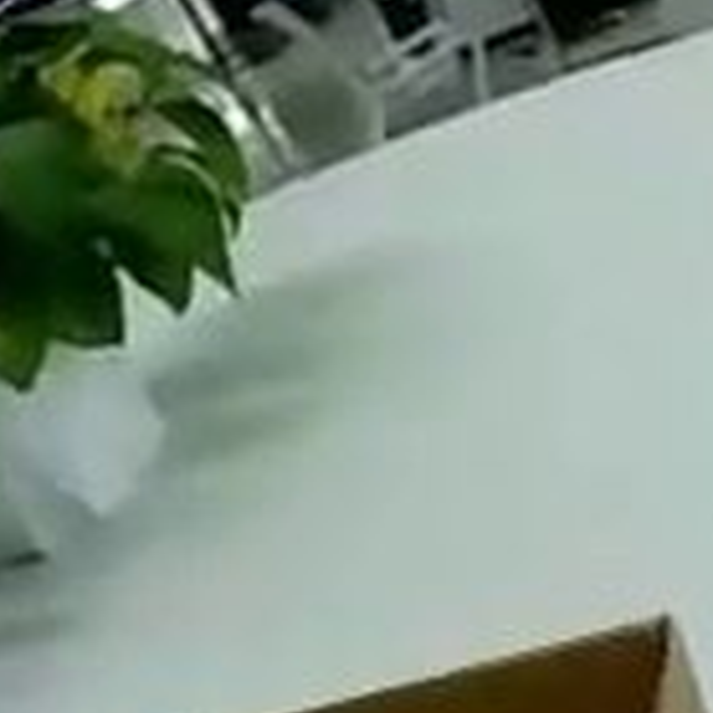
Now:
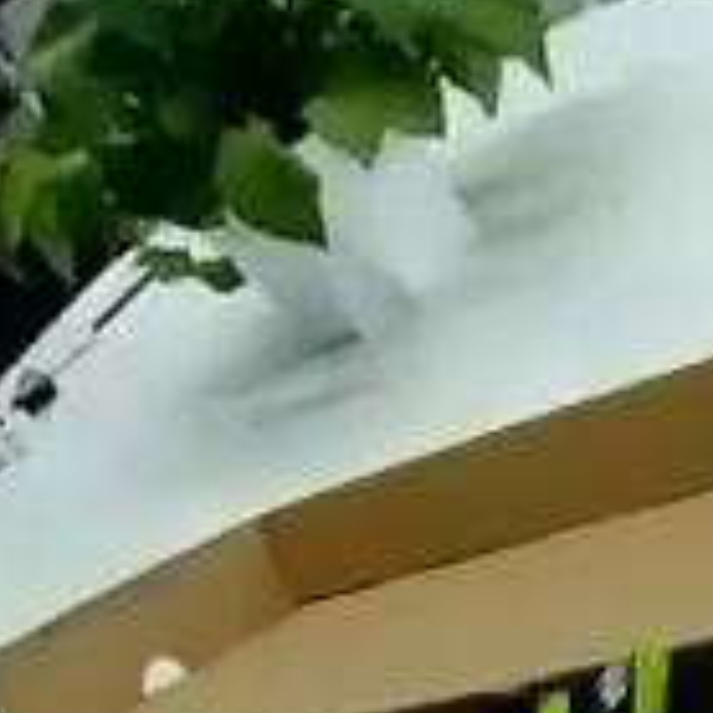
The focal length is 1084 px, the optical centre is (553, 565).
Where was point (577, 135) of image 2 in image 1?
[304, 320]
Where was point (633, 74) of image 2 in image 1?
[371, 247]
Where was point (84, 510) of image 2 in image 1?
out of view
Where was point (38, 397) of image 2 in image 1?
out of view
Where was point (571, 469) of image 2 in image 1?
out of view
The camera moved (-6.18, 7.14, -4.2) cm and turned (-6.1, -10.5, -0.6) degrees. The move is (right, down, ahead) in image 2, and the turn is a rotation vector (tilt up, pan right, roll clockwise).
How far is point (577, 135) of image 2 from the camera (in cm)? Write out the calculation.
Match in image 1: (304, 320)
Lens distortion: too large to triangulate
Depth ≈ 72.0 cm
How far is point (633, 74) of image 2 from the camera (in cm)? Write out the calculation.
Match in image 1: (371, 247)
Lens distortion: too large to triangulate
Depth ≈ 76.8 cm
